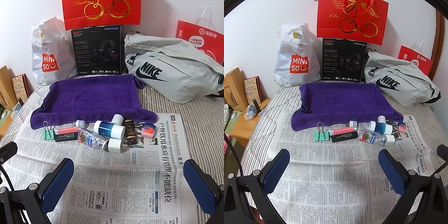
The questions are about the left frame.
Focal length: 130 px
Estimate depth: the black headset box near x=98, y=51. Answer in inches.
20.2 inches or so.

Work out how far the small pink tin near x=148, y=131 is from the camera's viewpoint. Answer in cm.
I'd say 31.1 centimeters.

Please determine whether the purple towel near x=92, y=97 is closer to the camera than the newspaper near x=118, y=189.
no

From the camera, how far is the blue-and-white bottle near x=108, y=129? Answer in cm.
Close to 31.3 centimeters.

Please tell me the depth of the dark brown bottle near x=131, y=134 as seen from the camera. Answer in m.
Estimated at 0.322 meters.

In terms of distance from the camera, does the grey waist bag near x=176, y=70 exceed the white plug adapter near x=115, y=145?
yes

